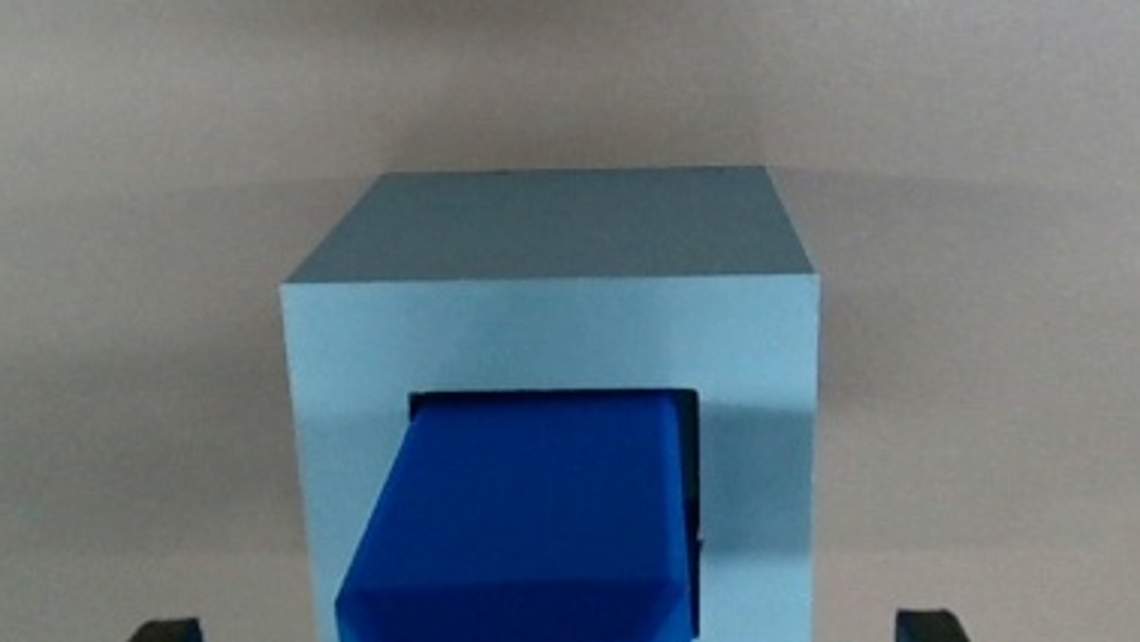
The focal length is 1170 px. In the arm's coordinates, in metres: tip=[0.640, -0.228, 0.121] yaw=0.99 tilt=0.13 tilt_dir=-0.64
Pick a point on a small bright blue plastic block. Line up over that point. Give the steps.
Small bright blue plastic block: at (511, 610)
Where the gripper would land: (562, 605)
Gap right in the picture ≈ -0.006 m
Gap up in the picture ≈ 0.003 m
Picture right, in the arm's axes = (cos(yaw), sin(yaw)) = (cos(0.99), sin(0.99)) = (0.549, 0.836)
Picture up, in the arm's axes = (-sin(yaw), cos(yaw)) = (-0.836, 0.549)
Move = gap right × picture right + gap up × picture up = -0.006 × (0.549, 0.836) + 0.003 × (-0.836, 0.549) = (-0.006, -0.003) m
New position = tip + move = (0.640, -0.228) + (-0.006, -0.003) = (0.634, -0.231) m
Length of the move = √((-0.006)² + (-0.003)²) = 0.007 m
Lined up before the move (within 0.02 m)? 0.007 < 0.02, so yes
